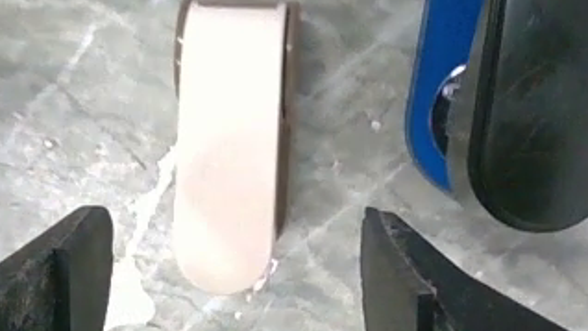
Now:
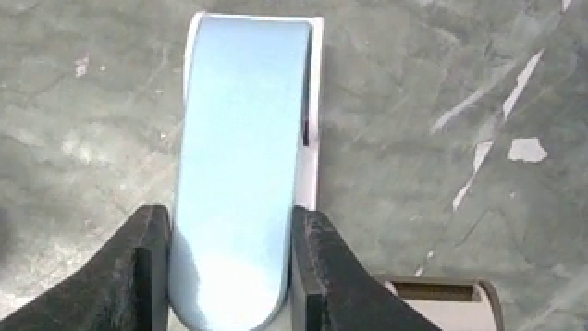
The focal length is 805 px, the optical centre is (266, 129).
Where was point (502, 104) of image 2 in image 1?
out of view
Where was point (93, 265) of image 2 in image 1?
on the gripper
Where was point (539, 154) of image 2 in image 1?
out of view
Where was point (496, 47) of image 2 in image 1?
out of view
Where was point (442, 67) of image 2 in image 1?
out of view
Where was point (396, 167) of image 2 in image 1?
out of view
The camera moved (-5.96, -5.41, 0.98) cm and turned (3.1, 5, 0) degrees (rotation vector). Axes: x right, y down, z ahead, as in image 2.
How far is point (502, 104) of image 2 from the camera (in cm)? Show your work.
Match in image 1: out of view, so can't triangulate
Depth ≈ 18.7 cm
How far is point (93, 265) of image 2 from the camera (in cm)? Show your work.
Match in image 1: it moves with the camera, so can't triangulate
Depth ≈ 11.3 cm
